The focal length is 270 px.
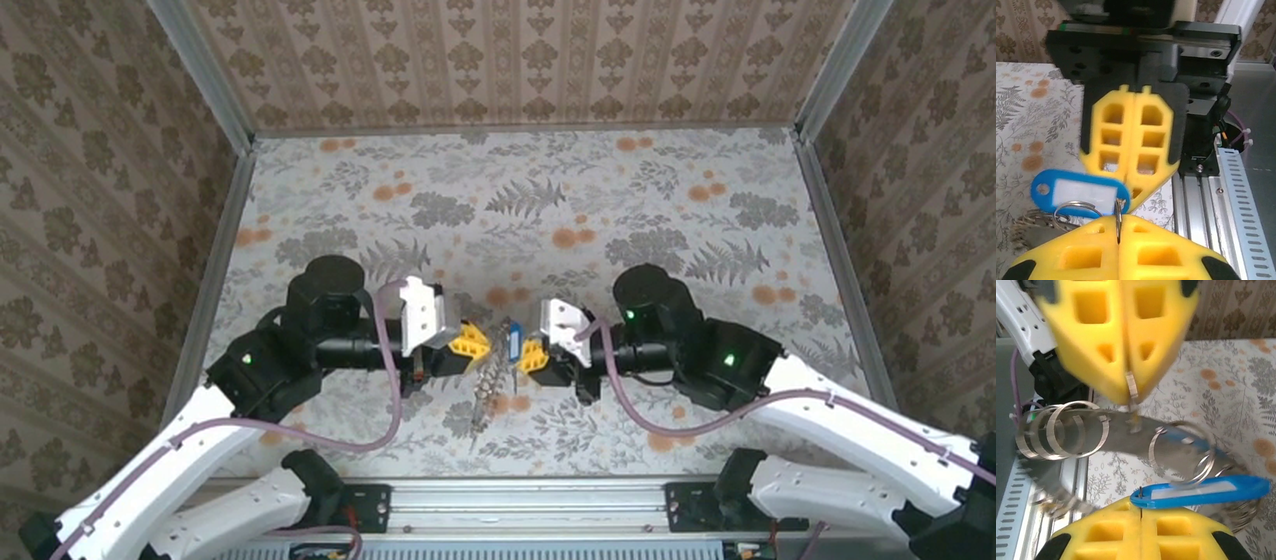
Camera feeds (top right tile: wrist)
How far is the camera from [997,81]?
65.3cm

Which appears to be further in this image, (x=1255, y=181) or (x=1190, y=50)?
(x=1255, y=181)

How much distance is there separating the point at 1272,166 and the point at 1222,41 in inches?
16.98

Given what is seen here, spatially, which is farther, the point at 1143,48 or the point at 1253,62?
the point at 1253,62

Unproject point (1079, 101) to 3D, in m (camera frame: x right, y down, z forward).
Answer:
(-0.131, -0.088, 0.608)

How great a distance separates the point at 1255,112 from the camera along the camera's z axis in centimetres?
61.0

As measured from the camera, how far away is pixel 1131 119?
13.0cm

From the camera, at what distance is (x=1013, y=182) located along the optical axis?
0.450m

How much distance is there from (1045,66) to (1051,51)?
2.044 ft

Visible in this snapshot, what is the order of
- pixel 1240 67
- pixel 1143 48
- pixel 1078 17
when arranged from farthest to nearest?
pixel 1240 67 > pixel 1143 48 > pixel 1078 17

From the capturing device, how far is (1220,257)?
68mm

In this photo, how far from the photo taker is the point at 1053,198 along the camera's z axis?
4.87 inches

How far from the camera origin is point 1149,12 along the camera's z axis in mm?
100

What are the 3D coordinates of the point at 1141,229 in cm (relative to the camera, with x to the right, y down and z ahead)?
(0.1, 2.7, 8.2)

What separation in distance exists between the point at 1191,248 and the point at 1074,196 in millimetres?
69

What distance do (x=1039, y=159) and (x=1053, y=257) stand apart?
452 mm

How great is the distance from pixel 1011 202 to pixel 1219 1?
2.084ft

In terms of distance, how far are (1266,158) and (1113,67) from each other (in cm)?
46.5

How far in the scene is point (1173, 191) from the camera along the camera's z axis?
0.461m

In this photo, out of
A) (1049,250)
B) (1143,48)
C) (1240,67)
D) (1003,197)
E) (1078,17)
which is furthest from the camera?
(1240,67)

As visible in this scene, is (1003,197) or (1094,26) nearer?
(1094,26)

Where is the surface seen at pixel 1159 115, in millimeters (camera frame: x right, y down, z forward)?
(11, -12, 132)

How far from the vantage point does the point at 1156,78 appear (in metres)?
0.130
